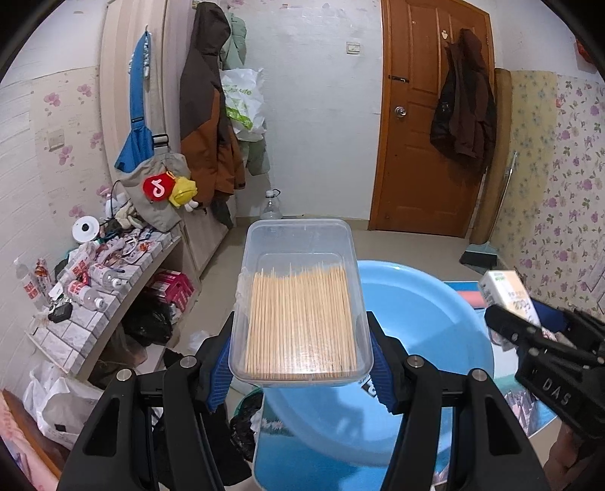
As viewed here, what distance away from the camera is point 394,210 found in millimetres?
1585

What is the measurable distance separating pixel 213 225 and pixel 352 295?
1265 millimetres

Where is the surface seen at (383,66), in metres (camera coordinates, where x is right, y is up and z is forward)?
(0.506, 1.167, 1.010)

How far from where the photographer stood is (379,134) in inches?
50.99

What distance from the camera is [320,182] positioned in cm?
152.9

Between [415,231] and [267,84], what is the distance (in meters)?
1.499

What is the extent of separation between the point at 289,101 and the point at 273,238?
143.4 cm

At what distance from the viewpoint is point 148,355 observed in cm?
74.4

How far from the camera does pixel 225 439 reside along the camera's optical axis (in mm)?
476

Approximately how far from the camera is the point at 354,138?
133.3cm

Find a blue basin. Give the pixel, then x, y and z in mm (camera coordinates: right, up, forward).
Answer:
[423, 302], at (165, -63, 281)

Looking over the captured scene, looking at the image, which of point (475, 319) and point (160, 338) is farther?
point (160, 338)

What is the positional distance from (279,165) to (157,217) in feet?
3.070

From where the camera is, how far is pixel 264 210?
155.1cm

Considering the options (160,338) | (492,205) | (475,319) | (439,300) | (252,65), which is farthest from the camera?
(492,205)

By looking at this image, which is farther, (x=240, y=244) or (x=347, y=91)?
(x=240, y=244)

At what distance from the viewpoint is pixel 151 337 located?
2.488ft

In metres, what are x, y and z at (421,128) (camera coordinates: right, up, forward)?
(0.786, 0.838, 1.220)

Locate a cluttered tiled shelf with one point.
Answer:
(87,321)
